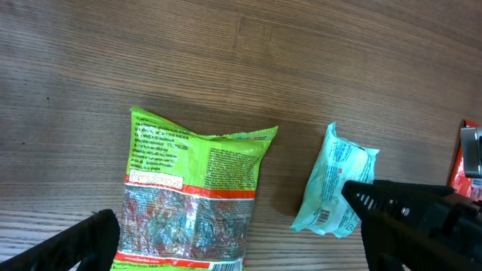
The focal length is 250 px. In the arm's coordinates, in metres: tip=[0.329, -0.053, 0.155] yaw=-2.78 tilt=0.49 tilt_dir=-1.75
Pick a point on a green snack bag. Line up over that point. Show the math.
Green snack bag: pixel (191, 174)
Spot straight below the gripper: (201, 166)
Offset right in the picture ≈ -0.009 m
Offset up in the picture ≈ -0.007 m
Picture right, in the arm's axes = (cos(yaw), sin(yaw)) = (cos(-2.78), sin(-2.78)) = (-0.935, -0.354)
Picture up, in the arm's axes = (-sin(yaw), cos(yaw)) = (0.354, -0.935)
Move = offset right × picture right + offset up × picture up = -0.009 × (-0.935, -0.354) + (-0.007) × (0.354, -0.935) = (0.006, 0.010) m
Goal = tip + move = (0.329, -0.053) + (0.006, 0.010) = (0.335, -0.043) m
Length of the move = √(0.006² + 0.010²) = 0.012 m
Lined up already (within 0.02 m)? 0.012 < 0.02, so yes
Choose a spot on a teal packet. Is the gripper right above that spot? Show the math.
Teal packet: pixel (327, 215)
Spot straight below the gripper: (201, 166)
Offset right in the picture ≈ 0.130 m
Offset up in the picture ≈ -0.055 m
Picture right, in the arm's axes = (cos(yaw), sin(yaw)) = (cos(-2.78), sin(-2.78)) = (-0.935, -0.354)
Picture up, in the arm's axes = (-sin(yaw), cos(yaw)) = (0.354, -0.935)
Move = offset right × picture right + offset up × picture up = 0.130 × (-0.935, -0.354) + (-0.055) × (0.354, -0.935) = (-0.141, 0.005) m
Goal = tip + move = (0.329, -0.053) + (-0.141, 0.005) = (0.188, -0.048) m
Length of the move = √((-0.141)² + 0.005²) = 0.141 m
Lined up (within 0.02 m)? 0.141 ≥ 0.02, so no
